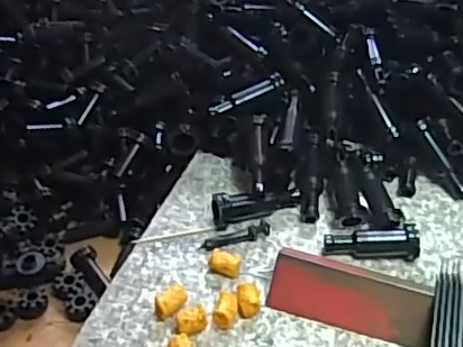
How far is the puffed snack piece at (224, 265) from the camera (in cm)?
43.4
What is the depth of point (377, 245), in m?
0.444
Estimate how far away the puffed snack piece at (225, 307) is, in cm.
40.7
